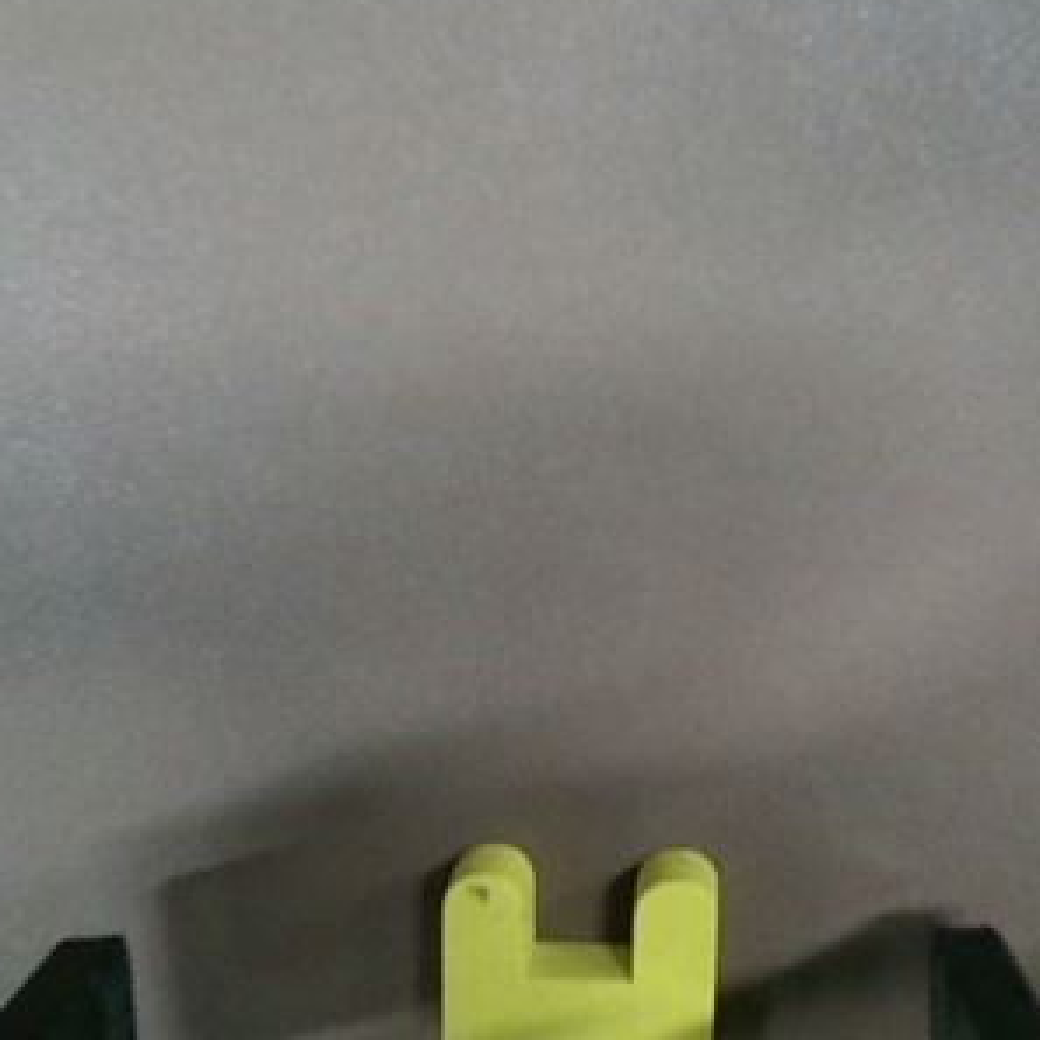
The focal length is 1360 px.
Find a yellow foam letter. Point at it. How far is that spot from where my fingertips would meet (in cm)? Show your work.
Where the fingertips would meet: at (534, 950), depth: about 16.4 cm
Yellow foam letter: at (527, 996), depth: about 14.4 cm
Ahead = object depth - fingertip depth = 14.4 - 16.4 = -2.0 cm
Right of the fingertips: about 0.0 cm
Down from the fingertips: about -0.2 cm
Total distance = sqrt(ahead^2 + right^2 + down^2) = sqrt((-2.0)^2 + 0.0^2 + (-0.2)^2) = 2.0 cm
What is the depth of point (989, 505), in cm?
14.3
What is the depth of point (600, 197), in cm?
13.9
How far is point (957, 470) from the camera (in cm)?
14.3
